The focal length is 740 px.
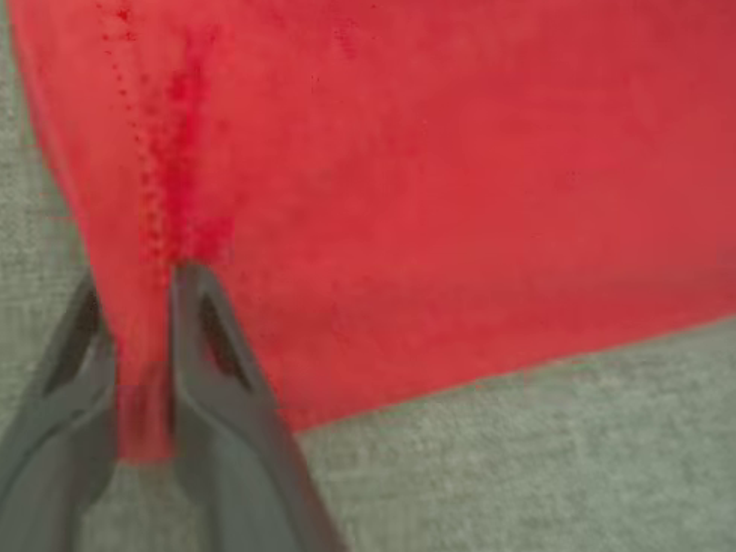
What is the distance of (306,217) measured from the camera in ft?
0.35

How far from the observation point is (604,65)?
125 mm

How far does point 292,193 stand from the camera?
106mm

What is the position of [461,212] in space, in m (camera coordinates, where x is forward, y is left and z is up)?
(0.113, -0.012, 0.009)

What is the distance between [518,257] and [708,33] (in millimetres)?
51

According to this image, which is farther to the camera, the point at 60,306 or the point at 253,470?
the point at 60,306

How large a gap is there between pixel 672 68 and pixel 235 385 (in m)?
0.09

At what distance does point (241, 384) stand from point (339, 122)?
4.7 cm

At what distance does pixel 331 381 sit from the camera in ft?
0.34

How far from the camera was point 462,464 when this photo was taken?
105 millimetres

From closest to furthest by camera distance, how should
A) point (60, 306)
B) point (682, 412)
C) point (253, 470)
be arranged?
point (253, 470)
point (60, 306)
point (682, 412)

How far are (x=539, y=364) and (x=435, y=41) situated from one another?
0.164 ft

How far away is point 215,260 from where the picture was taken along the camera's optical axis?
10.0 cm

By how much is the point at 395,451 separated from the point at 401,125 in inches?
1.82

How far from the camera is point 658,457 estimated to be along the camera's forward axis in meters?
0.11

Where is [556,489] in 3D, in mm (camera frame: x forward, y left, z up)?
(108, -23, -27)

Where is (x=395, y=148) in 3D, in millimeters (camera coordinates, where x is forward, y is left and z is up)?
(113, -4, 19)

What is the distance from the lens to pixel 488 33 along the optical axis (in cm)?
12.2

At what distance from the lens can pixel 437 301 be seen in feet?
0.36

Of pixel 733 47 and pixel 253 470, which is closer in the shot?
pixel 253 470

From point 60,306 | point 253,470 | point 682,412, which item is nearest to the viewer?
point 253,470

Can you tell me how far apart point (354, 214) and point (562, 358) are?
3.4 centimetres

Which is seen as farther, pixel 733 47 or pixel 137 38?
pixel 733 47
